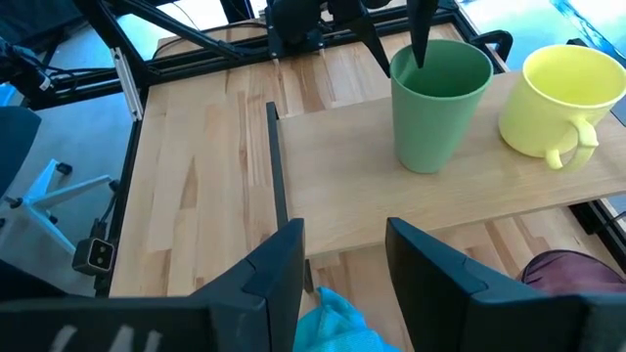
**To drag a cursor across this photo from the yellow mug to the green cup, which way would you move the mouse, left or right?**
left

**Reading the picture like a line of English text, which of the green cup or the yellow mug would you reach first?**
the green cup

